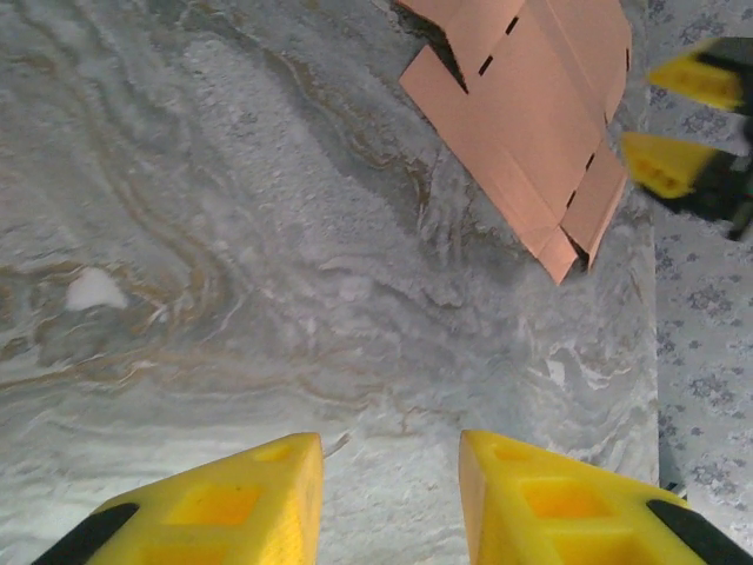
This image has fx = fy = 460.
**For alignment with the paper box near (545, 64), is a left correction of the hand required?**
No.

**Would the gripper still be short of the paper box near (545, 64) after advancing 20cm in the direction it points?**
Yes.

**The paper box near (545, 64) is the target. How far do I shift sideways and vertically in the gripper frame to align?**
12.8cm to the right; 7.2cm up.

